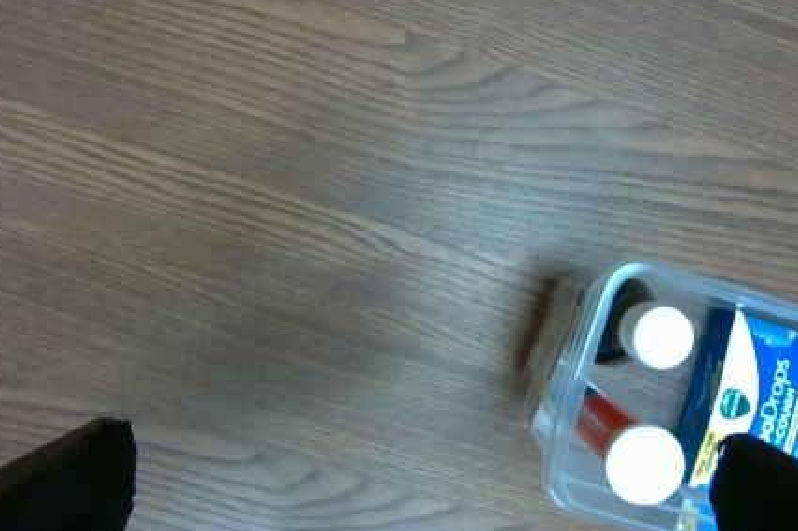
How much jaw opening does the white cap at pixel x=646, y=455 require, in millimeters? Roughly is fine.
~35 mm
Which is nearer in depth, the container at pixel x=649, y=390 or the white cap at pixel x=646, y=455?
The white cap
